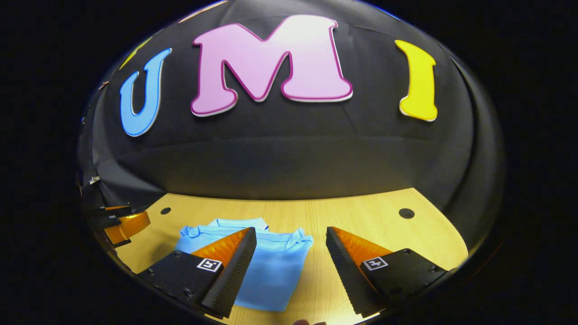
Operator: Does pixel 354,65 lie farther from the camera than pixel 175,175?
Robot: no
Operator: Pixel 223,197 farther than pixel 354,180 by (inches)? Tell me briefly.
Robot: The depth gap between pixel 354,180 and the farther pixel 223,197 is 2.5 inches.
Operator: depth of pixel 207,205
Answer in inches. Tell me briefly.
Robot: Pixel 207,205 lies at roughly 17.1 inches from the camera.
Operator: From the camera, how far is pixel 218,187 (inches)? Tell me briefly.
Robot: The depth of pixel 218,187 is 16.3 inches.
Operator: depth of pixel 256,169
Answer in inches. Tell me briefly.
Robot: The range from the camera to pixel 256,169 is 14.4 inches.
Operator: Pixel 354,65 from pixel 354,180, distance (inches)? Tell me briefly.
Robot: Pixel 354,65 and pixel 354,180 sit about 13.5 inches from each other.
